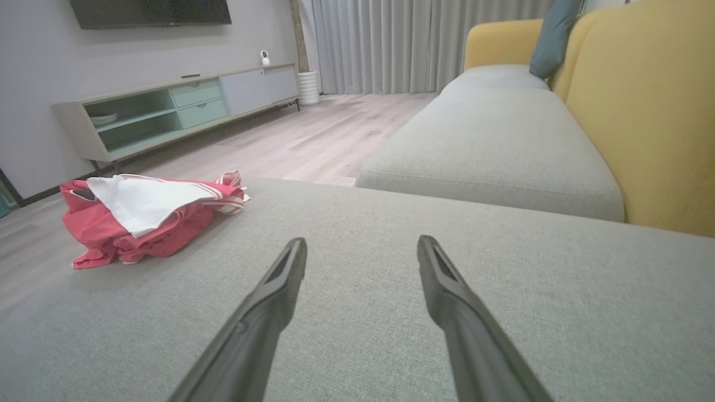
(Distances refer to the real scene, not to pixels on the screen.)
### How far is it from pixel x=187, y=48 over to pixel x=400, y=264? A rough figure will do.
About 2.9 m, straight-line.

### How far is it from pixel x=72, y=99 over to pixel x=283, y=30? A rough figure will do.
About 2.3 m, straight-line.

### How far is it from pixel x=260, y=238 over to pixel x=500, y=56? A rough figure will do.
About 2.7 m, straight-line.

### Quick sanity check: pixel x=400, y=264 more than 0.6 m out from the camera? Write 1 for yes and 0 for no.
0

